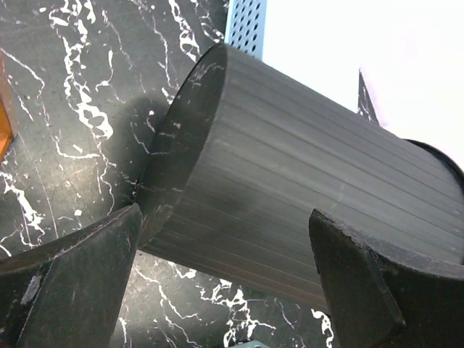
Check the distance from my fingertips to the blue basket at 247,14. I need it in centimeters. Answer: 32.1 centimeters
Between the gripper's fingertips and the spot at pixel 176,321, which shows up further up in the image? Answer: the gripper's fingertips
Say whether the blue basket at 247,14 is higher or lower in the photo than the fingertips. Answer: higher
